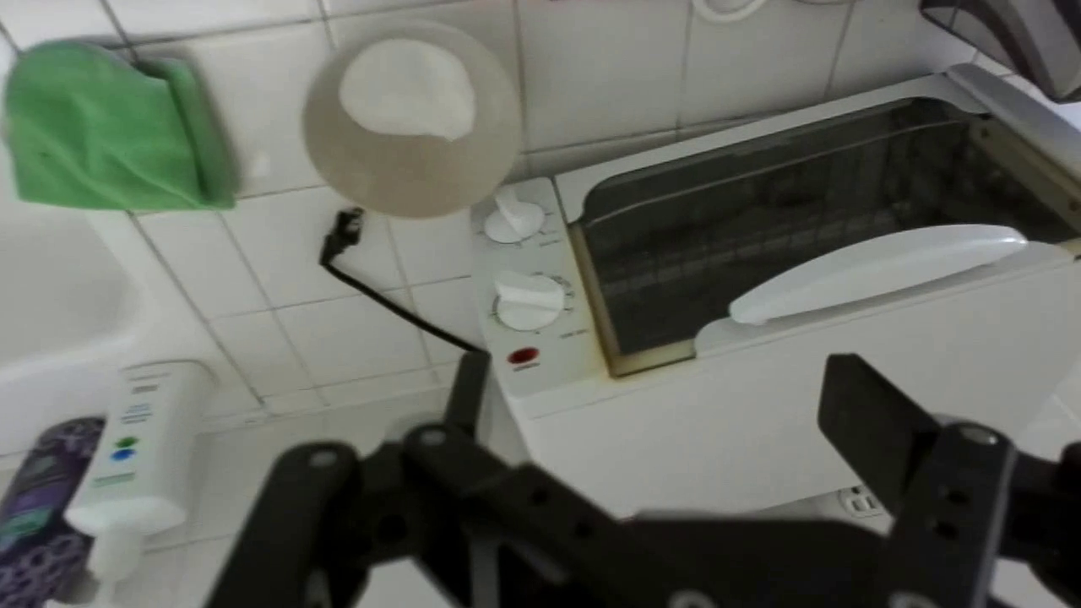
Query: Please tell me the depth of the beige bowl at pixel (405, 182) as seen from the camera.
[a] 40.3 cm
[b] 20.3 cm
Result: a
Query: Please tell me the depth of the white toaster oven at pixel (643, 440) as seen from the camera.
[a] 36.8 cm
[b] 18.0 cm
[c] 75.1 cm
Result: a
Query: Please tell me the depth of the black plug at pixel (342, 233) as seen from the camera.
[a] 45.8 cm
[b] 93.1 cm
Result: a
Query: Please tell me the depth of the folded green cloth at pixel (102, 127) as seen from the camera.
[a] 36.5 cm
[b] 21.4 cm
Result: a
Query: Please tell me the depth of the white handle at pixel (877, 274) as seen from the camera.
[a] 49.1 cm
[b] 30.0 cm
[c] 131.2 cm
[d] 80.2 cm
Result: b
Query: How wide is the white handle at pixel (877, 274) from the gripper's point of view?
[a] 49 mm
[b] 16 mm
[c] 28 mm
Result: c
